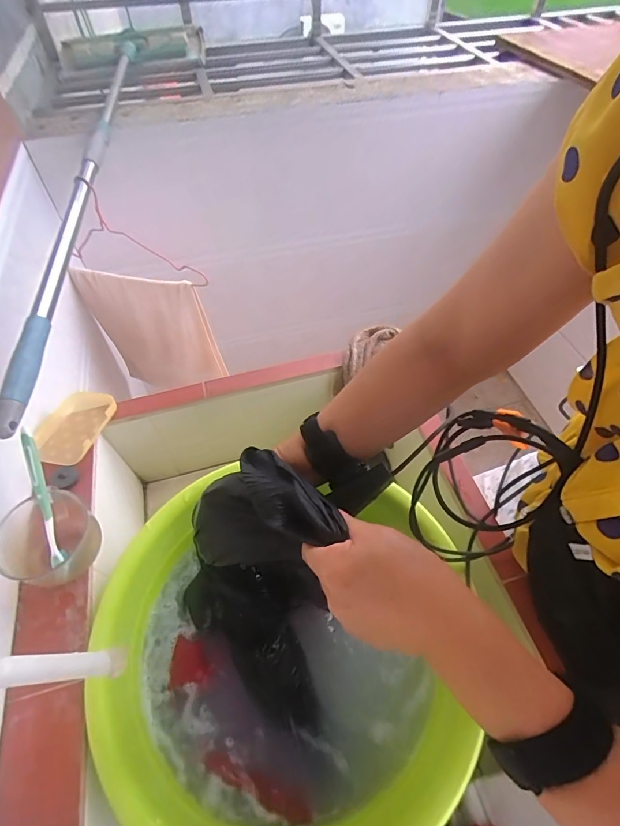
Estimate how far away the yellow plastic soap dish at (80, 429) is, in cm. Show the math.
Opposite edges: (101, 393), (45, 463)
Physical size across the view ≈ 13.8 cm
Apparent size = sqrt((101 - 45)^2 + (463 - 393)^2) = 90 px
Focal length ≈ 420 px
Distance = focal length * physical size / apparent size = 420 * 13.8 / 90 = 64.4 cm
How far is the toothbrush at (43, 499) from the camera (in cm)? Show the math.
Opposite edges: (25, 431), (59, 566)
Physical size across the view ≈ 16.7 cm
Apparent size = sqrt((59 - 25)^2 + (566 - 431)^2) = 139 px
Distance = focal length * physical size / apparent size = 420 * 16.7 / 139 = 50.5 cm
